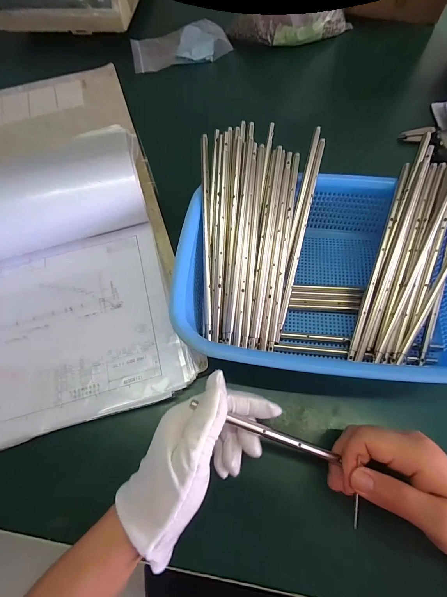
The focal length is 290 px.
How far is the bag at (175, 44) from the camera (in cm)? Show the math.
Edges: (132, 53), (227, 37)
True span ≈ 18.2 cm
Span in the image = √((227 − 132)² + (53 − 37)²) = 96 px
Depth = focal length × true span ÷ span in the image = 290 × 18.2 ÷ 96 = 55.0 cm
